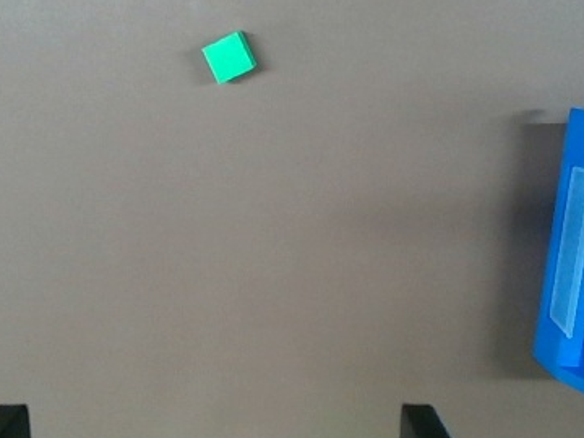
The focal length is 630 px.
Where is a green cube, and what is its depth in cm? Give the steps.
Location: (227, 55)
Opposite edges: (210, 67), (249, 47)
Apparent size = sqrt((249 - 210)**2 + (67 - 47)**2) = 44 px
Physical size ~ 3.9 cm
Depth = focal length * physical size / apparent size = 630 * 3.9 / 44 = 55.8 cm
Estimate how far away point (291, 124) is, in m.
0.599
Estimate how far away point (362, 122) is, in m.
0.593
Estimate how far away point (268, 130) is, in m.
0.602
